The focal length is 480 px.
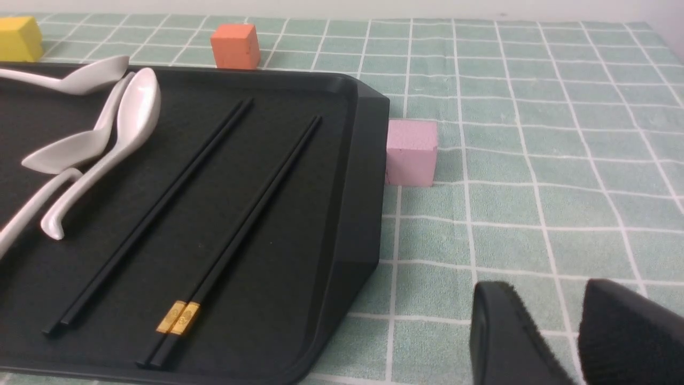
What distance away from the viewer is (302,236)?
324 mm

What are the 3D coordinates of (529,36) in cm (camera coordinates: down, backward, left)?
(-18.7, -55.3, -20.1)

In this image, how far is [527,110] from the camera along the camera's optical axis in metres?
0.440

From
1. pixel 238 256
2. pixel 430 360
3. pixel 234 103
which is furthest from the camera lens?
pixel 234 103

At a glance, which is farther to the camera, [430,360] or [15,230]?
[15,230]

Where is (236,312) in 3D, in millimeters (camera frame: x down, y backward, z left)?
(65, -282, 67)

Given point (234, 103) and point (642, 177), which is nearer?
point (642, 177)

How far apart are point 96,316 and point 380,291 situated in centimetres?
16.6

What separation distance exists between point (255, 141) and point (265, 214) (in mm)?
87

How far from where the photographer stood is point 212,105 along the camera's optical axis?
45.1 cm

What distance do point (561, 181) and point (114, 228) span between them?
32.4 cm

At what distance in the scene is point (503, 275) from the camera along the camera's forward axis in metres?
0.298

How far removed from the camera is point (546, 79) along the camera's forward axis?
48.1 centimetres

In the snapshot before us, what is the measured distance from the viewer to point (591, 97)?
454 mm

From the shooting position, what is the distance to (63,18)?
2.084ft

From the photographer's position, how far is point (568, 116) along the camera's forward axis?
0.432m

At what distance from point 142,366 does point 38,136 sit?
0.895ft

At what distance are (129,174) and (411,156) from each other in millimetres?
219

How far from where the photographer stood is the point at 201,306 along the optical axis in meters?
0.285

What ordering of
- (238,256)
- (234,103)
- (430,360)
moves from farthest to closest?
(234,103), (238,256), (430,360)

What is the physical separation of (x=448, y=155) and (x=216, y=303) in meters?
0.214

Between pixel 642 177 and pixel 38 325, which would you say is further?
pixel 642 177

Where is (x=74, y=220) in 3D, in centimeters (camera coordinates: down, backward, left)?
(1.3, -34.4, 19.6)
